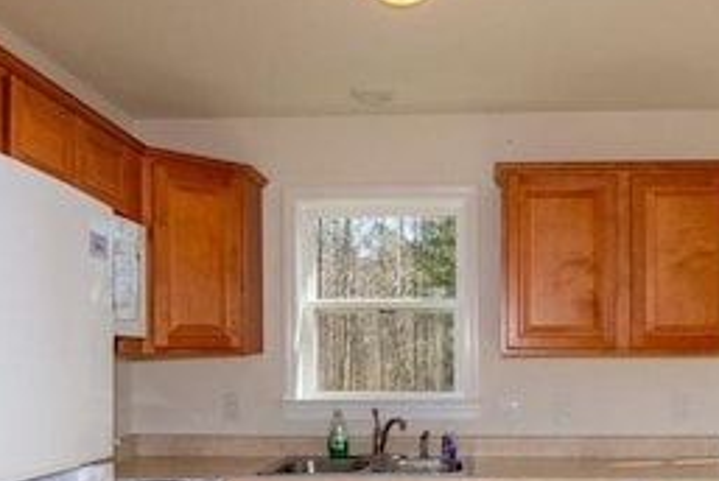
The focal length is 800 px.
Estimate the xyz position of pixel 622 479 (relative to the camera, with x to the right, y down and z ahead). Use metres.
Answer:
(1.00, 0.90, 2.83)

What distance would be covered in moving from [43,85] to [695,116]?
264cm

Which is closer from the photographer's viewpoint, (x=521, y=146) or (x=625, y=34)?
(x=625, y=34)

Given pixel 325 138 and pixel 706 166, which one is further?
pixel 325 138

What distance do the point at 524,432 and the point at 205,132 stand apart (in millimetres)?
2023

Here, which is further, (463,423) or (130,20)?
(463,423)

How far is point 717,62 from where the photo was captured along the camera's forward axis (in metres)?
3.08

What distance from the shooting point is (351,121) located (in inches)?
150

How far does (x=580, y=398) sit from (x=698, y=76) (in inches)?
55.9

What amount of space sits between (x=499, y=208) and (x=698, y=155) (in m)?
0.92

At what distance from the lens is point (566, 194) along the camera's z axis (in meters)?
3.34

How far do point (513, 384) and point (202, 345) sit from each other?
4.49 feet

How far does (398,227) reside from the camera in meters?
3.77

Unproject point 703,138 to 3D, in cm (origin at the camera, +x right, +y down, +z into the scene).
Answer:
(155, -44, 358)

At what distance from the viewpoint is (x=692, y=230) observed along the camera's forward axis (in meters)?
3.23

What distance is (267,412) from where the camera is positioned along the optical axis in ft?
12.0

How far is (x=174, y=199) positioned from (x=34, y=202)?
6.46ft

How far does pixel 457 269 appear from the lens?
3663 millimetres

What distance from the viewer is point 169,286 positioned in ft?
10.9

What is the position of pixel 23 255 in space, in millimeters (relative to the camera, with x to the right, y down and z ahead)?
(-548, 37, 1402)

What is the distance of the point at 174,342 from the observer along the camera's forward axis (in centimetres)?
328
